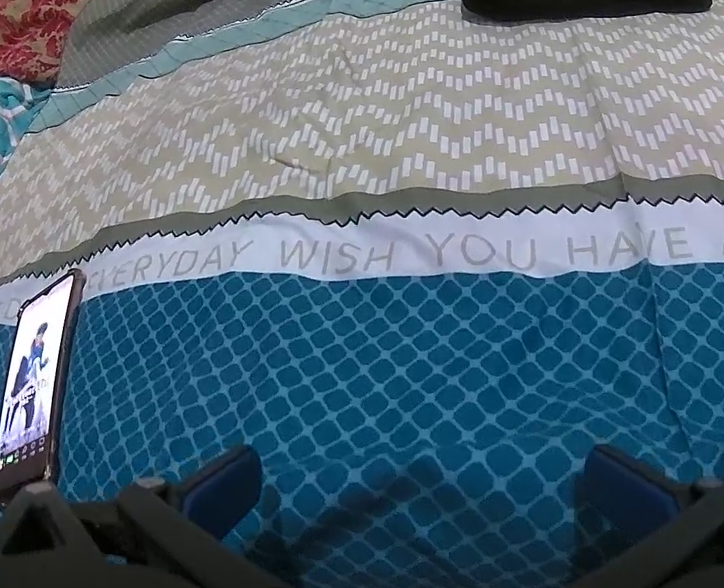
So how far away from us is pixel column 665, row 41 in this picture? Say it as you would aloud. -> twelve inches
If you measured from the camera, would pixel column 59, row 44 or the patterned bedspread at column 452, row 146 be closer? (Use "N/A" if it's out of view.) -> the patterned bedspread at column 452, row 146
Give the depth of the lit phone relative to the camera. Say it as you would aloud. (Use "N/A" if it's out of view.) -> eleven inches
